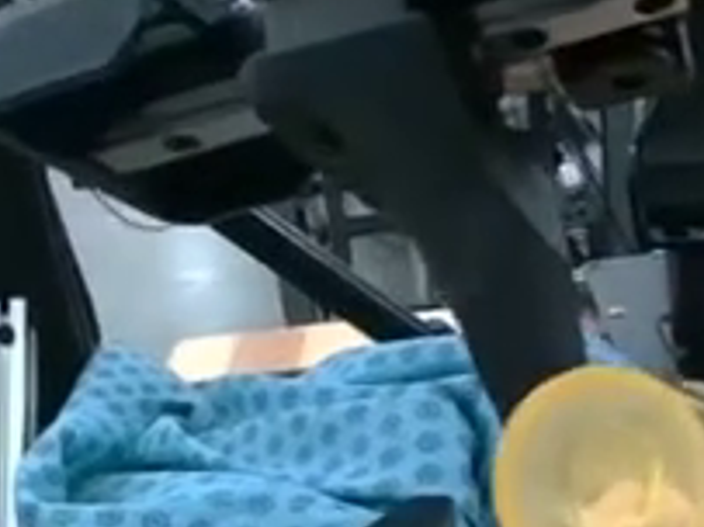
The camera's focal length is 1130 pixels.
Camera-to-spot at pixel column 5, row 379 range? Roughly is fine. -> 587 mm
Depth estimate for the spot at pixel column 324, row 168, please. Roughly is fine. -> 175 mm
Give the depth of the spot at pixel column 563, row 306 relative to the camera. Roughly is fine. -> 173 mm
Are the camera and the spot at pixel column 452, row 74 less than 200 mm apart? Yes or no? -> yes
Is the spot at pixel column 74, row 327 nearer the camera than the spot at pixel column 386, row 490 is? Yes or no? -> no
What's the camera depth reading for the spot at pixel column 671, row 362? Roughly is fine. -> 633 mm
